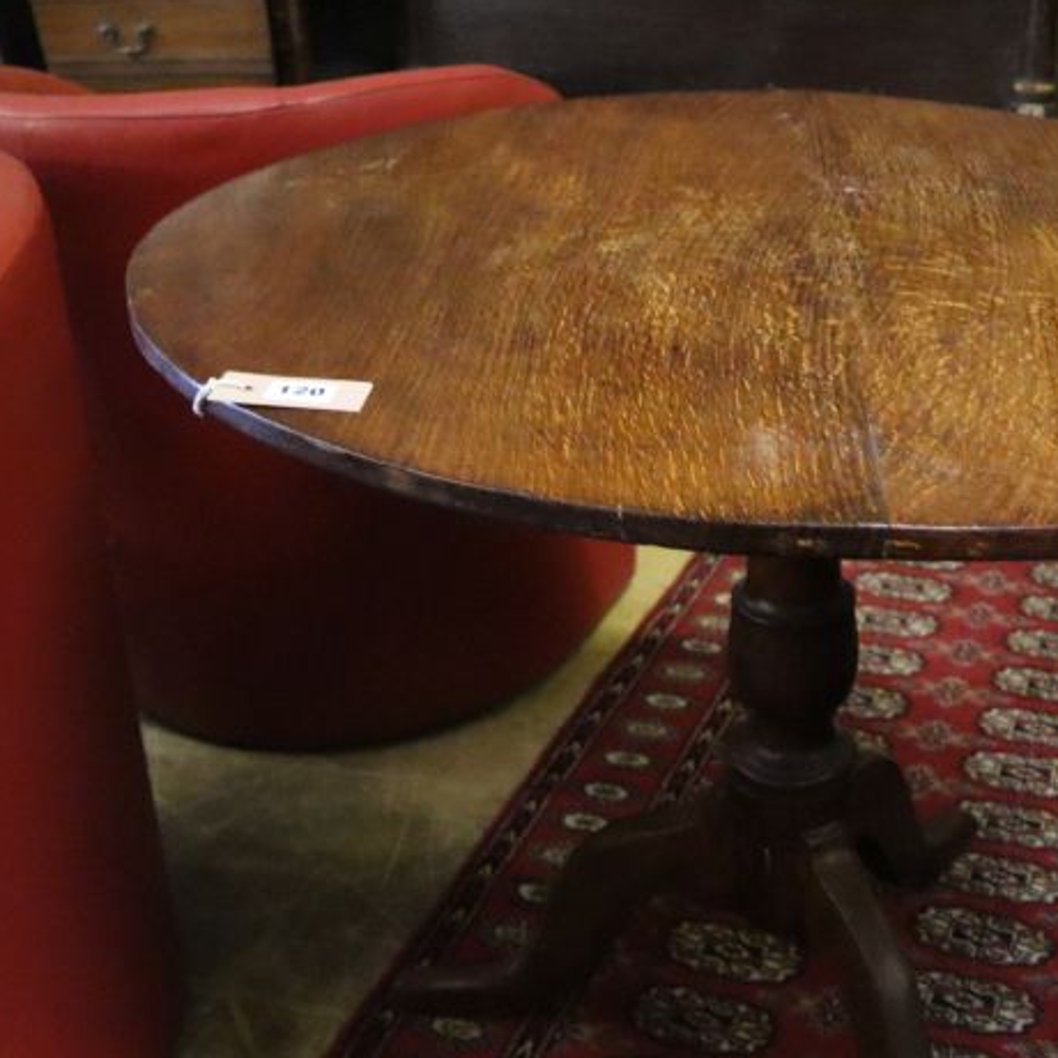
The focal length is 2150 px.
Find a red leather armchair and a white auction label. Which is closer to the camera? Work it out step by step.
Red leather armchair: pixel (251, 516), depth ≈ 209.1 cm
White auction label: pixel (286, 392), depth ≈ 133.0 cm
Comparison: 133.0 < 209.1
Answer: white auction label
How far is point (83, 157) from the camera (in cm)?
187.8
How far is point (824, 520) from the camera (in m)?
1.192
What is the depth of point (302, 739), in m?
2.252
